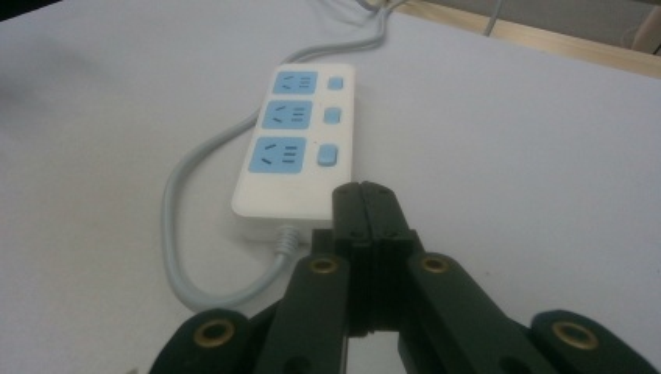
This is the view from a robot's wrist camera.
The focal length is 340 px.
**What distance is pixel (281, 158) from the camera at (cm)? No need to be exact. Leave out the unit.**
22

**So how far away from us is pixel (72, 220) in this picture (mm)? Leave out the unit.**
227

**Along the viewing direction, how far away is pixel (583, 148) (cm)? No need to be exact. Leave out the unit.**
26

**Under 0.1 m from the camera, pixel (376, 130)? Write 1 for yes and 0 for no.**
0

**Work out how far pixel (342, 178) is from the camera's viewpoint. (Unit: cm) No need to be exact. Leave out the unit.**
21

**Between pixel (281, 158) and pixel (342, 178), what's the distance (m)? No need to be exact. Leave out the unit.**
0.04

